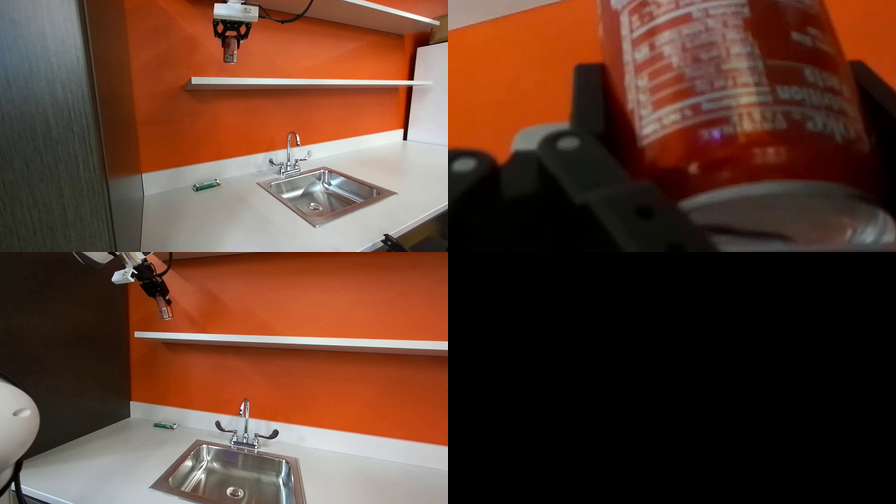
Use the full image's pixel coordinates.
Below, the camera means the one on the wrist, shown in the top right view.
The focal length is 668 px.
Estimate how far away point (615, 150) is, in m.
0.136
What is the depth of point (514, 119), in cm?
41.6
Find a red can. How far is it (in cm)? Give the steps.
Pixel: (710, 7)
Edge pixels: (614, 97), (834, 28)
Span in pixels = √((834 − 614)² + (97 − 28)²) = 231 px
True span ≈ 5.2 cm
Distance = focal length × true span / span in pixels = 668 × 5.2 / 231 = 15.0 cm
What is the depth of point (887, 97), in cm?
14.3
